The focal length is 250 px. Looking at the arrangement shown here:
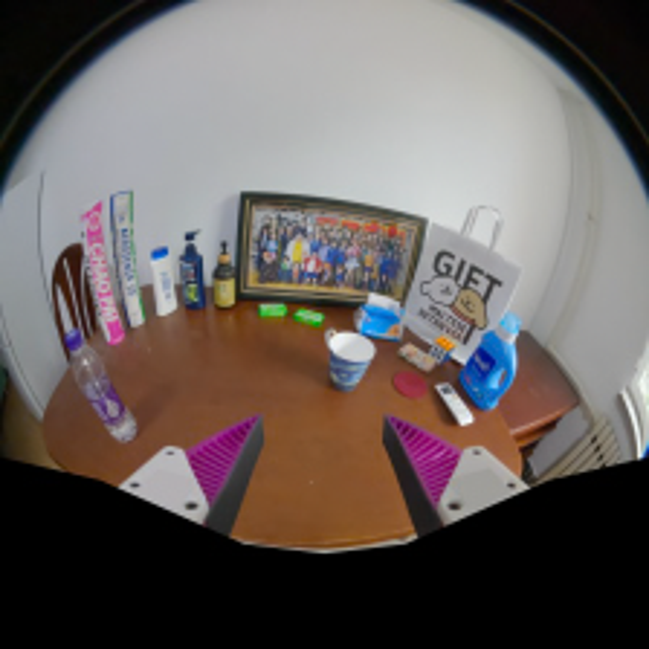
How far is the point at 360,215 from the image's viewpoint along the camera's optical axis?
741 mm

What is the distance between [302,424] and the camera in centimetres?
45.7

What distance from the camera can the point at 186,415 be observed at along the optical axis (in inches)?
16.25

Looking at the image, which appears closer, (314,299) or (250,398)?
(250,398)

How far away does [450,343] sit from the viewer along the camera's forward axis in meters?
0.660

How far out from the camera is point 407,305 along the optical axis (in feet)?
2.558

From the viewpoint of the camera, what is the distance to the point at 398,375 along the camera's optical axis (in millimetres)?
609

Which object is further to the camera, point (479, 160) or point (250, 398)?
point (479, 160)

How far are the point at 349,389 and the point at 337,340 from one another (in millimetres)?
115

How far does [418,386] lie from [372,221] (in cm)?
51.7

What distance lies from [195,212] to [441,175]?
33.53 inches

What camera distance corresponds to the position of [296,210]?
709 mm

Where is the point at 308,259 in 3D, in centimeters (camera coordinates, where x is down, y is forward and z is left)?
(-20.0, 77.6, 5.5)

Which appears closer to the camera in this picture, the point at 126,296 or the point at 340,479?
the point at 340,479

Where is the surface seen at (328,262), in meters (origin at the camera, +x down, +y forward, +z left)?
(-0.193, 0.788, -0.009)

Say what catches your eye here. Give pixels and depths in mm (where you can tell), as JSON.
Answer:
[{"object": "round wooden table", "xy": [276, 407], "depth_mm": 481}, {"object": "blue jug-like bottle", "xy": [491, 366], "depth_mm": 511}, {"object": "blue white cup", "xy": [352, 357]}, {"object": "pink tube", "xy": [102, 273]}, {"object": "clear plastic bottle", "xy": [105, 401]}]

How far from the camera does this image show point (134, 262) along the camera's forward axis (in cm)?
51.0

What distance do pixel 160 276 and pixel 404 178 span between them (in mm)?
816
